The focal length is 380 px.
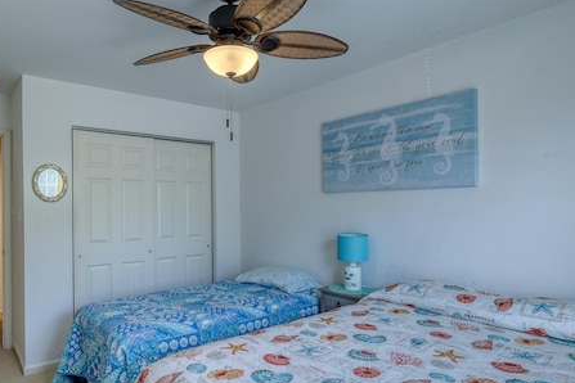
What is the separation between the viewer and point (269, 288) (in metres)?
3.31

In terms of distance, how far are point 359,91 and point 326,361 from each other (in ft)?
7.58

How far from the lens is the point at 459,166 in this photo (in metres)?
2.69

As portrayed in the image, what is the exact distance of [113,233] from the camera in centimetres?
341

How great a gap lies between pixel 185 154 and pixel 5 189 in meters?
1.77

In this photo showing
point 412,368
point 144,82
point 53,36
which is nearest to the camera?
point 412,368

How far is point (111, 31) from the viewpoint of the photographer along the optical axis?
2.26 meters

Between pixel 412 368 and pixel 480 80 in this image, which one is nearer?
pixel 412 368

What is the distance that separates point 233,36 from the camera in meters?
1.73

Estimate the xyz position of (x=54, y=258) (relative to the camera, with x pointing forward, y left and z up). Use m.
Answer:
(2.95, 1.98, -0.57)

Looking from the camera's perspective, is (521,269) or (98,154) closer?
(521,269)

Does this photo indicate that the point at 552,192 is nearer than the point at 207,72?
Yes

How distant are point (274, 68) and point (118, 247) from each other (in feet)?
7.10

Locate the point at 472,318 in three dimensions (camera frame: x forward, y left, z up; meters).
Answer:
(2.23, -1.01, -0.71)

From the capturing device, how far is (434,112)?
9.23ft

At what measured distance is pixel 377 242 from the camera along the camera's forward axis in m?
3.14

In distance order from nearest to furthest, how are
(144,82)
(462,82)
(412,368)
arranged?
(412,368)
(462,82)
(144,82)

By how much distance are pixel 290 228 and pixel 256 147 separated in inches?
39.8

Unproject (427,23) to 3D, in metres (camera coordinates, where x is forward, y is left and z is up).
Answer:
(2.50, -0.83, 1.02)

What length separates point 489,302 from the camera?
226cm

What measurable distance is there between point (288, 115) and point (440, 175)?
1.64 metres

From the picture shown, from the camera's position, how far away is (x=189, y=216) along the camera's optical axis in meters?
4.01

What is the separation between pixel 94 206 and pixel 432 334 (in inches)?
113
